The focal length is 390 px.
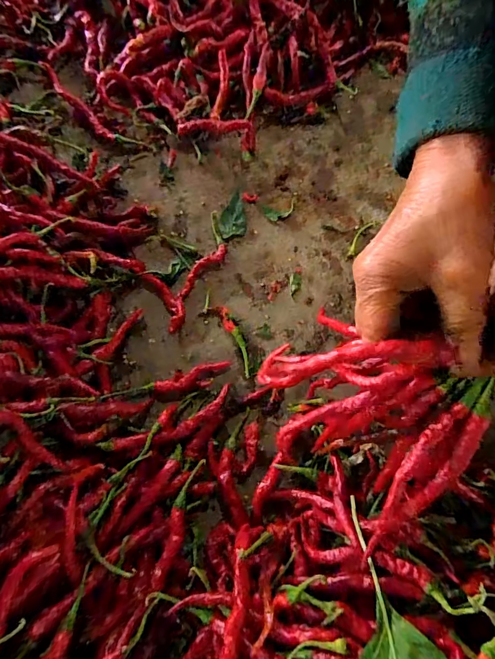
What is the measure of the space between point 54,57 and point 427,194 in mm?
502

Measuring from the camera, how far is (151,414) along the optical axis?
0.400m

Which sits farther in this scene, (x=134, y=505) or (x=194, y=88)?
(x=194, y=88)

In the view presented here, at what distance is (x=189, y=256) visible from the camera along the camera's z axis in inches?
17.16

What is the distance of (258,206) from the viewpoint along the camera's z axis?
442 millimetres

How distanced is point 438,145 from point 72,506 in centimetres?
37.0

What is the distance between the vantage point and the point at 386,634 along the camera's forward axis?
0.266 metres

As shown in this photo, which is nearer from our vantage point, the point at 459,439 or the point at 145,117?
the point at 459,439

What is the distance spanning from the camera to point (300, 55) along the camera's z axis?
444 mm

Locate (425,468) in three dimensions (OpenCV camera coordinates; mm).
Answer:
(130, 101, 283)

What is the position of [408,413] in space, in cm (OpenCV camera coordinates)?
(12.1, 6.3, 29.2)

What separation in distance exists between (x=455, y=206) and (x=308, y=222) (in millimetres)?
247

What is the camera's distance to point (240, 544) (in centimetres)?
33.2

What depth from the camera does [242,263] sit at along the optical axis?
0.433 m

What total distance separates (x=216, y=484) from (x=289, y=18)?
51.4 cm

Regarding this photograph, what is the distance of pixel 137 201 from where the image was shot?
1.461ft

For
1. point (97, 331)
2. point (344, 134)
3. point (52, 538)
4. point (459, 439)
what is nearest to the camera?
point (459, 439)

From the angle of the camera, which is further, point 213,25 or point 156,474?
point 213,25

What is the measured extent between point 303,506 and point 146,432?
16.5 centimetres

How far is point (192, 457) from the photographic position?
1.243 feet

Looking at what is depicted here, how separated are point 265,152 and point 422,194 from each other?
28.6cm

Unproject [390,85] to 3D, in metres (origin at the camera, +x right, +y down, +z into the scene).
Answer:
(0.170, -0.292, 0.463)

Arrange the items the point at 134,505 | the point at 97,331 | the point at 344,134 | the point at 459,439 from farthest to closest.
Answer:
the point at 344,134
the point at 97,331
the point at 134,505
the point at 459,439
